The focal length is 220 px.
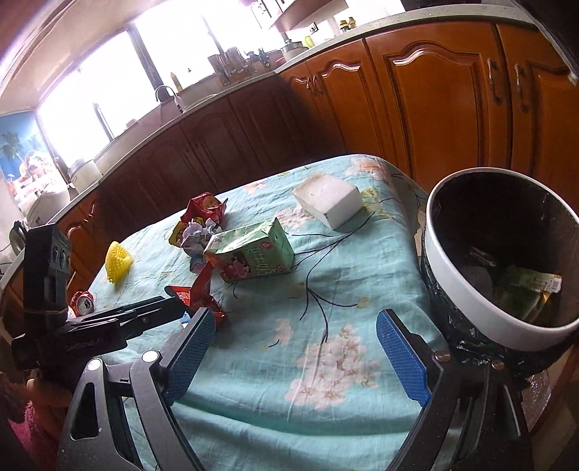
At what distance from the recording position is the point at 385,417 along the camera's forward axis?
0.320 ft

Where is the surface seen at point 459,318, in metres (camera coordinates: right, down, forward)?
(0.115, 0.049, 0.119)

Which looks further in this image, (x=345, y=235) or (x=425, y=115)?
(x=425, y=115)

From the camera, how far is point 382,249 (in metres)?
0.20

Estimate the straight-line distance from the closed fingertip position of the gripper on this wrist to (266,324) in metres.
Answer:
0.07

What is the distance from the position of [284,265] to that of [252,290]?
0.141ft

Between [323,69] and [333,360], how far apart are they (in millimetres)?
1078

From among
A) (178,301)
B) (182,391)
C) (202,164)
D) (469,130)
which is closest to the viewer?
(182,391)

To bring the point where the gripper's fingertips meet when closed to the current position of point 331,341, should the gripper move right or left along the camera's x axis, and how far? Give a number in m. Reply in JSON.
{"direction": "right", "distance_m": 0.027}

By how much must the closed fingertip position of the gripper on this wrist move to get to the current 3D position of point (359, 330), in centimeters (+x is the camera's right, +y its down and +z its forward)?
(4.7, 2.4, 2.4)

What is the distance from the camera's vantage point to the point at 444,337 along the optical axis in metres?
0.13

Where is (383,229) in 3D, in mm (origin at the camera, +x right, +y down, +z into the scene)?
(89, -18, 211)

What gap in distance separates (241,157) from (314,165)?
3.925 feet

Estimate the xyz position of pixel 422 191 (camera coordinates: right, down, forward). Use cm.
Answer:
(27.5, -12.3, 41.5)

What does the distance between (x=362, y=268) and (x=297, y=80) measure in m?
1.27

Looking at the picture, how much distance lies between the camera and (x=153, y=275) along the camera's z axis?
340 millimetres

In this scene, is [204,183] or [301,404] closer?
[301,404]

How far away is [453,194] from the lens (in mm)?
191

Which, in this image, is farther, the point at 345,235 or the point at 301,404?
the point at 345,235

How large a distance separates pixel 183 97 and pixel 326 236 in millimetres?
1877

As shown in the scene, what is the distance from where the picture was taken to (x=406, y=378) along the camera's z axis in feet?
0.23

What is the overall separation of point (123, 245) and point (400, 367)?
0.79 m

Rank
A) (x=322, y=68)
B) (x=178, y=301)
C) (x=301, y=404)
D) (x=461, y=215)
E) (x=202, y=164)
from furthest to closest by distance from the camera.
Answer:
(x=202, y=164) → (x=322, y=68) → (x=461, y=215) → (x=178, y=301) → (x=301, y=404)

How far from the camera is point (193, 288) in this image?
197 mm

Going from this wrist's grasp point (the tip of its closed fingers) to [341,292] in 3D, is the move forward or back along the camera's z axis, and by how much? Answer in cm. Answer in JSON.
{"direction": "forward", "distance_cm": 5.4}

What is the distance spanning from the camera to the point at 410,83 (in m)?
0.46

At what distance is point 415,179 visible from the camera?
2.397ft
